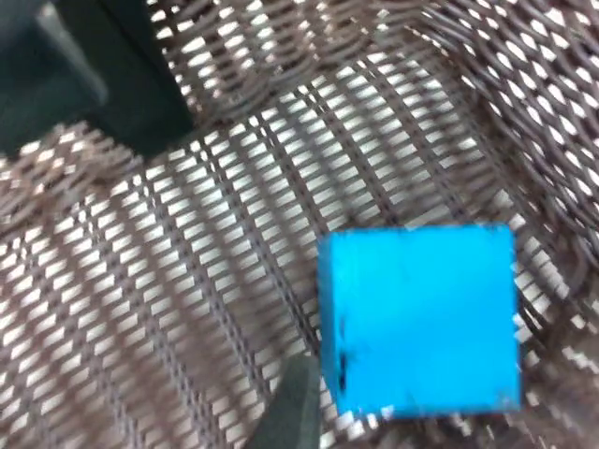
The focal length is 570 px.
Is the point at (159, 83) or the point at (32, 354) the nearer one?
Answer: The point at (159, 83) is closer.
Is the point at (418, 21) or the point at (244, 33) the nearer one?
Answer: The point at (244, 33) is closer.
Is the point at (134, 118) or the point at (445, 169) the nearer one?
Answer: The point at (134, 118) is closer.
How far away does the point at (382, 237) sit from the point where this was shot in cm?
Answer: The camera is 15.6 cm from the point at (382, 237).
